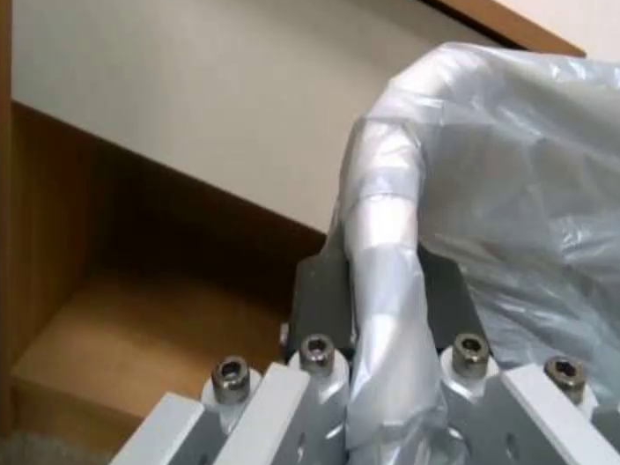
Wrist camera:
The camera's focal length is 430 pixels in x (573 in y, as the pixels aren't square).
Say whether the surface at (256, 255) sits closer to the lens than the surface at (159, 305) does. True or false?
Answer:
false
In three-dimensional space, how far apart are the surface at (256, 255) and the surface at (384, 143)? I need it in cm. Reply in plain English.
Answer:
I get 57.1cm.
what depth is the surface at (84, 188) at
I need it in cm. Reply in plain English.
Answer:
About 47.4cm.
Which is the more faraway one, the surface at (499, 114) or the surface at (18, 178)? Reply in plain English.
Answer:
The surface at (18, 178) is further.
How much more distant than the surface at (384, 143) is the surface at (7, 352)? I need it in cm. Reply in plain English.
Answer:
I'd say 29.3cm.
